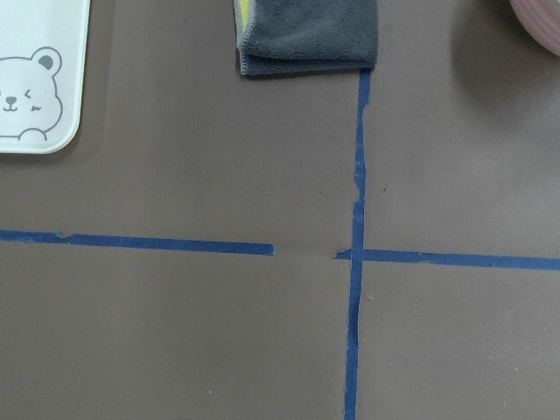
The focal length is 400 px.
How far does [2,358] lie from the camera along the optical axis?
36.3 centimetres

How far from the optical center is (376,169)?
35.3 centimetres

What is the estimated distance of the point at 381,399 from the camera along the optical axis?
33.8 cm

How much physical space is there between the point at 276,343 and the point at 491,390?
0.593 feet

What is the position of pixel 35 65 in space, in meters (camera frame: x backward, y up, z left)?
(-0.382, 0.136, 0.233)

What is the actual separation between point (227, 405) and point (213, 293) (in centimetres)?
9.5

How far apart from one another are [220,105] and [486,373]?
1.061 ft

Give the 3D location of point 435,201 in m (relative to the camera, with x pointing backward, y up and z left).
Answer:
(-0.348, 0.006, -0.132)

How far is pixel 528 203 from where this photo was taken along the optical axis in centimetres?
34.2

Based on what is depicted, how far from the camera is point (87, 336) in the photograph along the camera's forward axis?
35.9 cm

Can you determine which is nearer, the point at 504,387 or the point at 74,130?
the point at 504,387

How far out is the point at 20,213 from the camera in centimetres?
37.3

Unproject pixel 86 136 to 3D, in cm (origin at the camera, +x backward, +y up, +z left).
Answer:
(-37.4, 6.7, 18.0)

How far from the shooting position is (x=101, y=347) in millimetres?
358

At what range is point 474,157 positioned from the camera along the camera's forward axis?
348 millimetres

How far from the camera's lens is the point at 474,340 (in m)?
0.337

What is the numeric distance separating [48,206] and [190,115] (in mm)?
155

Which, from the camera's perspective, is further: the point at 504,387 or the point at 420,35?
the point at 420,35

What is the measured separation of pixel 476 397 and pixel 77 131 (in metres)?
0.419

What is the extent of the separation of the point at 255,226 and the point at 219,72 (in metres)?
0.145

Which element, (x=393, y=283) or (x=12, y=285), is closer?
(x=393, y=283)
